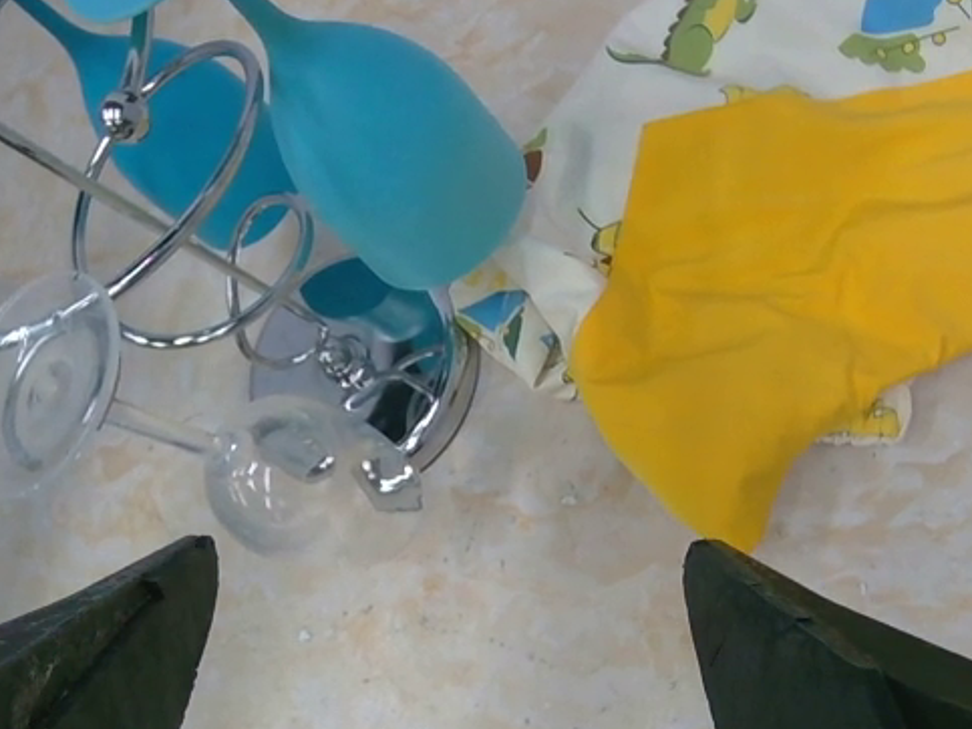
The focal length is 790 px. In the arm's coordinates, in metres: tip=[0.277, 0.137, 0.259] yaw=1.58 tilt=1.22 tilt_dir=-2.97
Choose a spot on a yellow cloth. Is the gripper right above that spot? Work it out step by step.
Yellow cloth: at (822, 250)
Going straight down, the gripper lands at: (678, 638)
Gap right in the image ≈ 0.082 m
Gap up in the image ≈ 0.160 m
Image right, in the arm's axes = (cos(yaw), sin(yaw)) = (cos(1.58), sin(1.58)) = (-0.009, 1.000)
Image up, in the arm's axes = (-sin(yaw), cos(yaw)) = (-1.000, -0.009)
Move = gap right * image right + gap up * image up = 0.082 * (-0.009, 1.000) + 0.160 * (-1.000, -0.009) = (-0.161, 0.081) m
Target = tip + move = (0.277, 0.137) + (-0.161, 0.081) = (0.116, 0.218) m
Length of the move = sqrt((-0.161)^2 + 0.081^2) = 0.180 m
Lined up (within 0.02 m)? 0.180 >= 0.02, so no
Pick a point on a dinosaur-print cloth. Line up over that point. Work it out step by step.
Dinosaur-print cloth: at (733, 29)
Going straight down, the gripper lands at: (678, 638)
Gap right in the image ≈ 0.060 m
Gap up in the image ≈ 0.276 m
Image right, in the arm's axes = (cos(yaw), sin(yaw)) = (cos(1.58), sin(1.58)) = (-0.009, 1.000)
Image up, in the arm's axes = (-sin(yaw), cos(yaw)) = (-1.000, -0.009)
Move = gap right * image right + gap up * image up = 0.060 * (-0.009, 1.000) + 0.276 * (-1.000, -0.009) = (-0.277, 0.058) m
Target = tip + move = (0.277, 0.137) + (-0.277, 0.058) = (0.000, 0.195) m
Length of the move = sqrt((-0.277)^2 + 0.058^2) = 0.283 m
Lined up before moving (within 0.02 m)? 0.283 >= 0.02, so no
